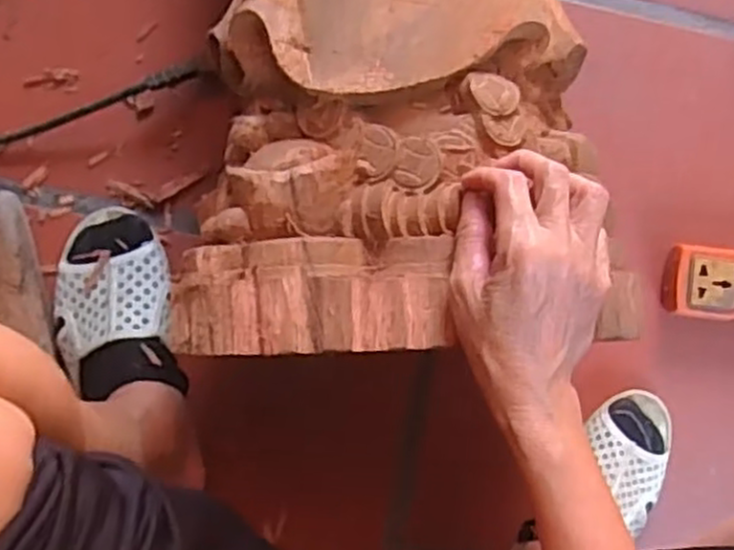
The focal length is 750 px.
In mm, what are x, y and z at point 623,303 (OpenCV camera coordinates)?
(153, 17, 430)

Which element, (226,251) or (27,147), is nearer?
(226,251)

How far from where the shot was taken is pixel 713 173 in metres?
0.67

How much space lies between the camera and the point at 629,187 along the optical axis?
674 millimetres

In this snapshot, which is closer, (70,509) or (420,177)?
(70,509)

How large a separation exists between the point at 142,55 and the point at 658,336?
501mm

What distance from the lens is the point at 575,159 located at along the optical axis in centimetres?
48.0

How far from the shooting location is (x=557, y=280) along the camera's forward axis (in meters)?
0.39

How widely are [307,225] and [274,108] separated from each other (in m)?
0.08

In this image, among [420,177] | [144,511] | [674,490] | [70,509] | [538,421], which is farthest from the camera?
[674,490]

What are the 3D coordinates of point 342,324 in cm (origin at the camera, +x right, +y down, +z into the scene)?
(-1.1, 2.7, 43.2)

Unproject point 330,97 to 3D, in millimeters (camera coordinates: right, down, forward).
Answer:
(-19, -107, 458)

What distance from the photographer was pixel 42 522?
0.915ft

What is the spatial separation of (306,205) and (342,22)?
0.11m

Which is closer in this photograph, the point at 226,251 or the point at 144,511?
the point at 144,511

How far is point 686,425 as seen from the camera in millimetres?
651

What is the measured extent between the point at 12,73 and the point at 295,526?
1.435 feet

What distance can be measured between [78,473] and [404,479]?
390 millimetres

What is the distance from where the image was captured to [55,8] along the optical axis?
0.66 meters

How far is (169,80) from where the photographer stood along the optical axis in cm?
63.9

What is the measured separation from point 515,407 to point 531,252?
8.3 centimetres

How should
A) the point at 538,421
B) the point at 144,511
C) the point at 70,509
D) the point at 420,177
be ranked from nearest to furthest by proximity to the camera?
the point at 70,509 → the point at 144,511 → the point at 538,421 → the point at 420,177

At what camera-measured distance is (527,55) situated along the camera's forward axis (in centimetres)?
47.0
